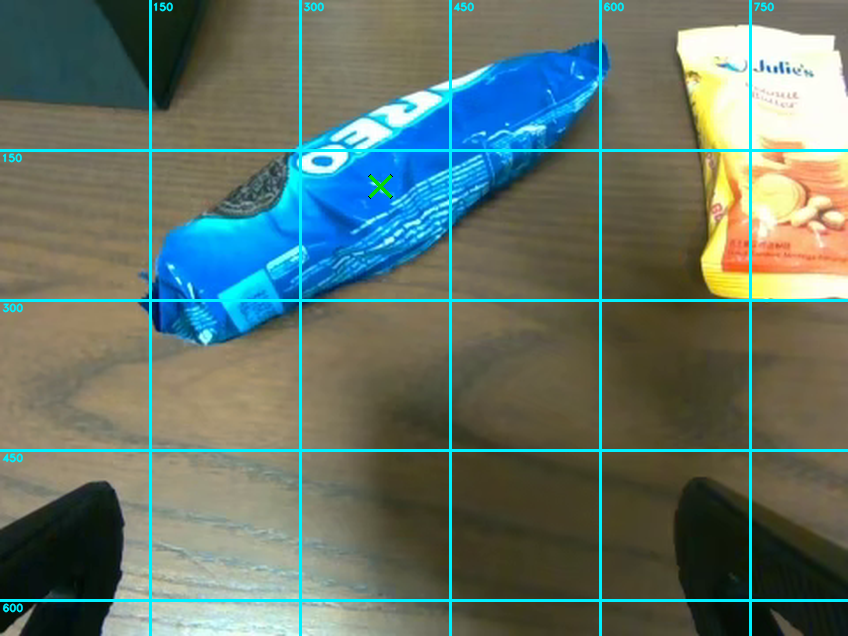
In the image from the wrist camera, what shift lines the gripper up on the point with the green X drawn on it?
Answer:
left: 0.004 metres; up: 0.030 metres
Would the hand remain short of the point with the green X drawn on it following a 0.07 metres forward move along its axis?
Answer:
yes
